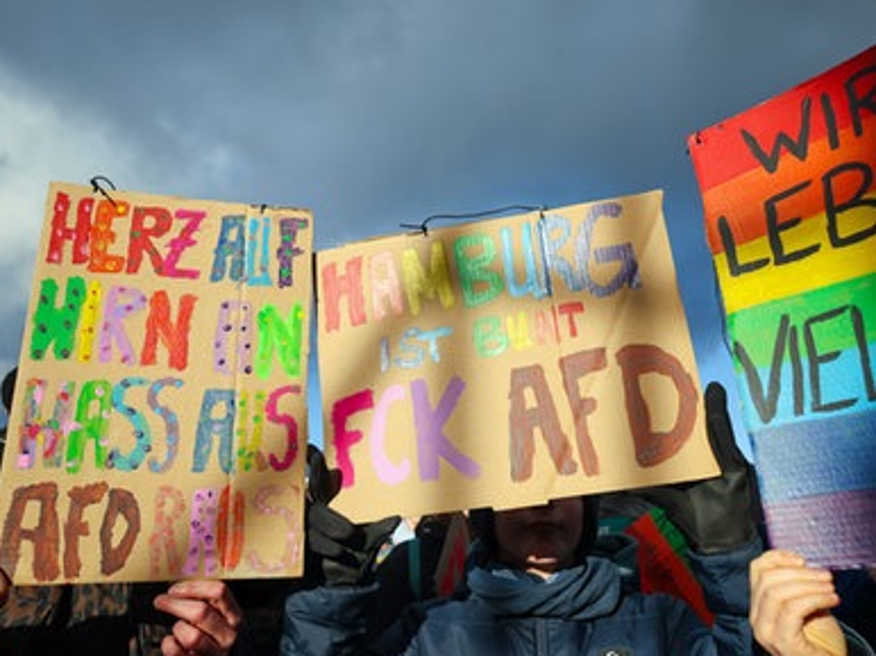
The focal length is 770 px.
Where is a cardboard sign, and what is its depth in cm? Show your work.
Position in the image: (157, 393)
Edge pixels: (125, 579), (194, 203)
Span in the image = sqrt((194 - 125)^2 + (579 - 203)^2) = 382 px
Physical span: about 48.0 cm
Distance = focal length * physical span / span in the image = 770 * 48.0 / 382 = 96.8 cm
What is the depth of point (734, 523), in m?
0.978
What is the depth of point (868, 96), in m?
0.847
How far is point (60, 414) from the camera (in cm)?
93.3
